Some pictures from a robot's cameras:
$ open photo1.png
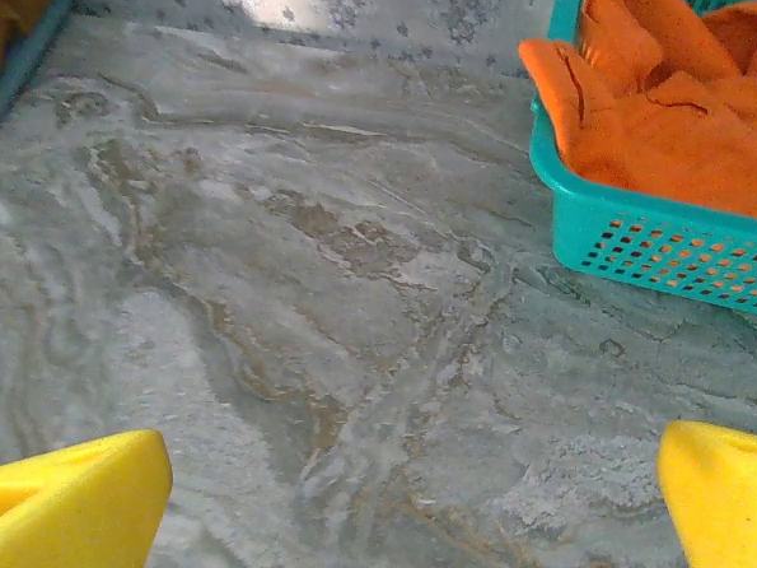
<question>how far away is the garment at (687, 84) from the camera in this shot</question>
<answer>35.1 centimetres from the camera.</answer>
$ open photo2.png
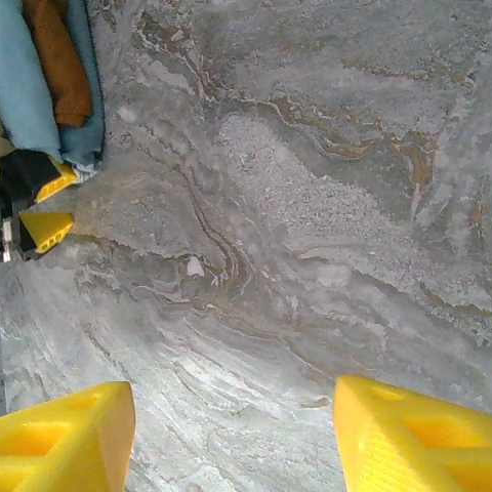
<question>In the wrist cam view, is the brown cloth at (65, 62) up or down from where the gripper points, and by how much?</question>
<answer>Looks like 7.0 centimetres up.</answer>
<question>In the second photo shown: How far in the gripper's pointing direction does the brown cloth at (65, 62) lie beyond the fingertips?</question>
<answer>38.0 centimetres in the pointing direction.</answer>
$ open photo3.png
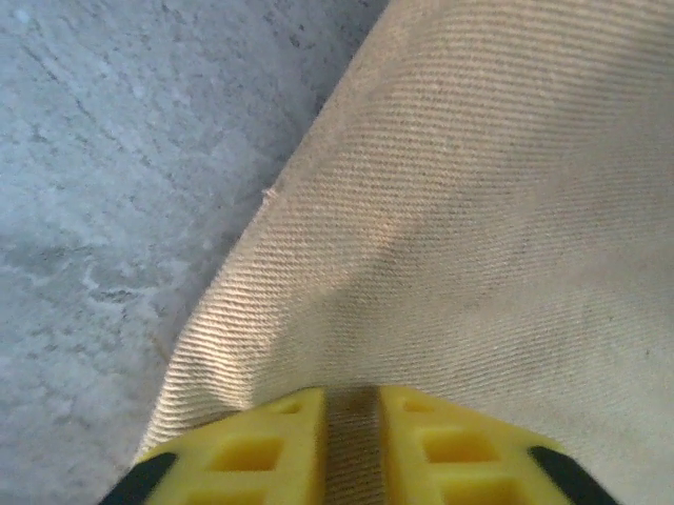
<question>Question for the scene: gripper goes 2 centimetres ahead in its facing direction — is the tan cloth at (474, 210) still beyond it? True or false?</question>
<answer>true</answer>
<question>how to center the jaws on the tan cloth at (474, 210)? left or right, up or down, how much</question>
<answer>Shift it 3.3 centimetres right and 3.5 centimetres up.</answer>
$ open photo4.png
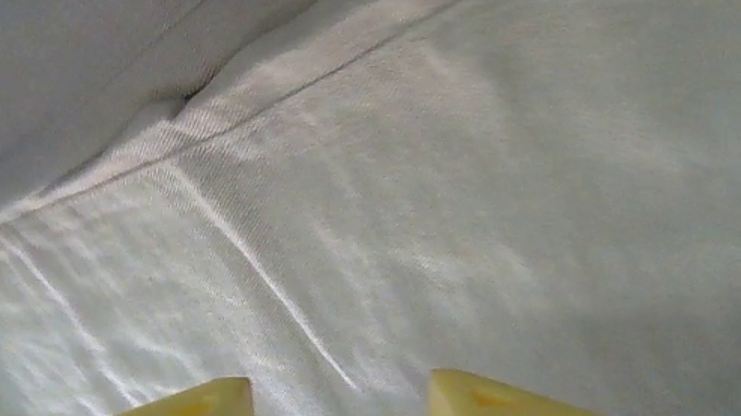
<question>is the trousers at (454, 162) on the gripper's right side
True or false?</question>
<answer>true</answer>
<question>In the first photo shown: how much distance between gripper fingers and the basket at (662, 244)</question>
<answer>Something like 22.6 centimetres.</answer>
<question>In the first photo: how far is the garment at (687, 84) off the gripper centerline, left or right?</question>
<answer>Close to 19.9 centimetres right.</answer>
